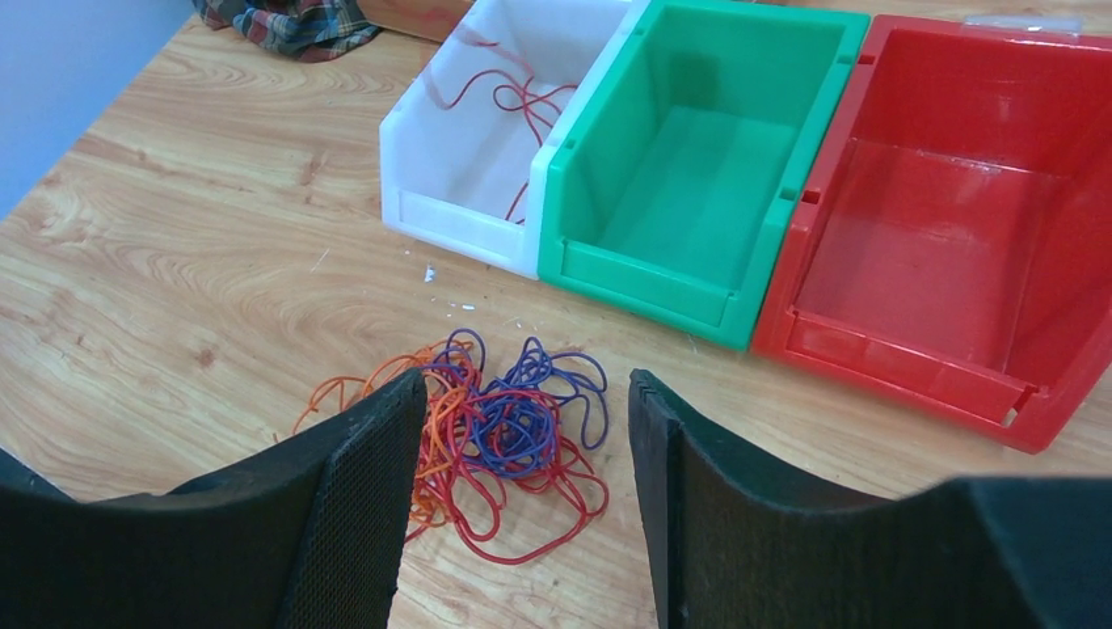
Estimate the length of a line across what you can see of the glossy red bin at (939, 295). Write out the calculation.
True size ≈ 18.3 cm
Edge pixels: (909, 403), (1046, 34)
Size in pixels = √((1046 − 909)² + (403 − 34)²) = 394 px
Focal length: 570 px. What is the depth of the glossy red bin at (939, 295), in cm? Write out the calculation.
Depth = focal length × true size / size in pixels = 570 × 18.3 / 394 = 26.5 cm
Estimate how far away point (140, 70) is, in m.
0.64
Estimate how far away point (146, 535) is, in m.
0.05
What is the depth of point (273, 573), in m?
0.07
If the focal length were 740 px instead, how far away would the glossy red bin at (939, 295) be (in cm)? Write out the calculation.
Depth = focal length × true size / size in pixels = 740 × 18.3 / 394 = 34.4 cm
